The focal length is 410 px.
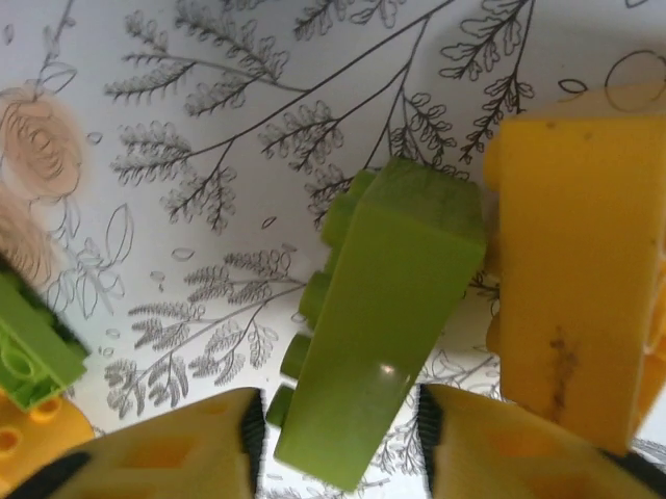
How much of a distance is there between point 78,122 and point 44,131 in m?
0.01

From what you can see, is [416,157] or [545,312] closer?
[545,312]

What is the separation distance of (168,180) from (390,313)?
0.230 ft

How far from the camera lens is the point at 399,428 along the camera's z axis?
0.383ft

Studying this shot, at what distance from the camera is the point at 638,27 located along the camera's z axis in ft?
0.21

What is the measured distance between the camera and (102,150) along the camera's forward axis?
105mm

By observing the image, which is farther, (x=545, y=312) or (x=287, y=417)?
(x=287, y=417)

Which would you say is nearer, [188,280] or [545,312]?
[545,312]

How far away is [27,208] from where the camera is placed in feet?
0.40

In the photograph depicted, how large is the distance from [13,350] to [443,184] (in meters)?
0.15

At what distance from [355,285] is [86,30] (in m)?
0.09

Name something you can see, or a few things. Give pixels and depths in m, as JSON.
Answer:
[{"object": "green lego", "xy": [380, 344], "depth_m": 0.066}]

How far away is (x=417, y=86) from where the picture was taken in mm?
78

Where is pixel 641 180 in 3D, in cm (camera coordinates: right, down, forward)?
(3.4, -0.8, 4.5)

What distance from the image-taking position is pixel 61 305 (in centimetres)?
13.6

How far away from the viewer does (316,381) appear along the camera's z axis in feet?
0.24

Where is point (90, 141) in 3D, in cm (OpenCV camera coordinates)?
(-6.4, -2.8, 10.4)

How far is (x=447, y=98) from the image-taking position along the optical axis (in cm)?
7.7
